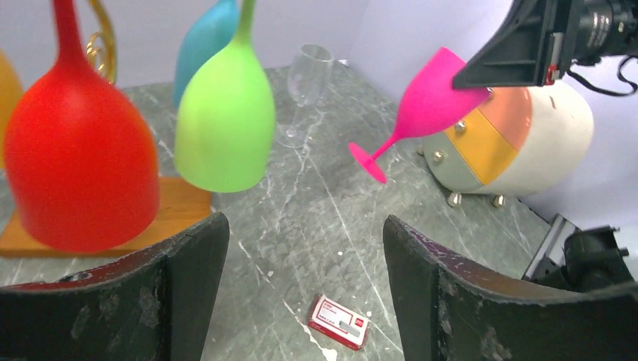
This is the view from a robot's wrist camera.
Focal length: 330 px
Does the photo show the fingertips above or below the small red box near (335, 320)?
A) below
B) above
B

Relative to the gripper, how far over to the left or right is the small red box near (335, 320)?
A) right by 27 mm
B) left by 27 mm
A

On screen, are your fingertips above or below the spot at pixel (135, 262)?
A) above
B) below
A

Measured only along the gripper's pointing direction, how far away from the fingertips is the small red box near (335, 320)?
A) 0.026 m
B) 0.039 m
B

